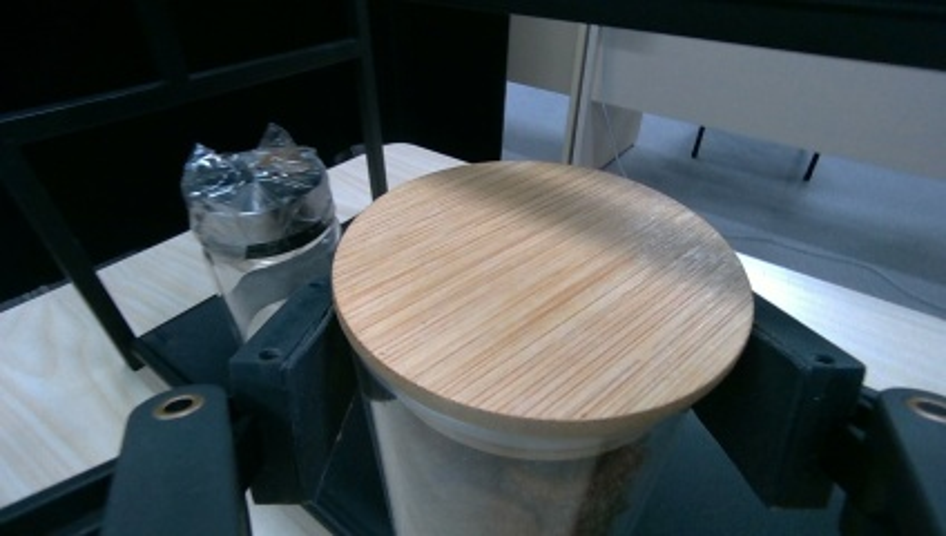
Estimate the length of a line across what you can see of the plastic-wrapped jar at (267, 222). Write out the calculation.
True size: about 5.4 cm
Edge pixels: (204, 250), (331, 195)
Apparent size = sqrt((331 - 204)^2 + (250 - 195)^2) = 138 px
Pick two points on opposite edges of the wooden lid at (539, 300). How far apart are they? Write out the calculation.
True size: about 6.1 cm
Edge pixels: (335, 300), (750, 300)
Apparent size = 750 - 335 = 415 px
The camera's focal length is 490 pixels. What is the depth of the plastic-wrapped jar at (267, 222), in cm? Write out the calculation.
Distance from the camera = focal length * true size / apparent size = 490 * 5.4 / 138 = 19.2 cm
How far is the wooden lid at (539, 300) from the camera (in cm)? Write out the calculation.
Distance from the camera = focal length * true size / apparent size = 490 * 6.1 / 415 = 7.2 cm
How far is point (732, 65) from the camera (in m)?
1.300
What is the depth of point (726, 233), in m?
1.586
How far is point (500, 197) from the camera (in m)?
0.091
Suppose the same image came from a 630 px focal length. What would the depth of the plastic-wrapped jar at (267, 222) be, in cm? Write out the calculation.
Distance from the camera = focal length * true size / apparent size = 630 * 5.4 / 138 = 24.7 cm
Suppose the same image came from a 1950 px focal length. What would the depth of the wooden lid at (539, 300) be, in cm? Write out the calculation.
Distance from the camera = focal length * true size / apparent size = 1950 * 6.1 / 415 = 28.7 cm
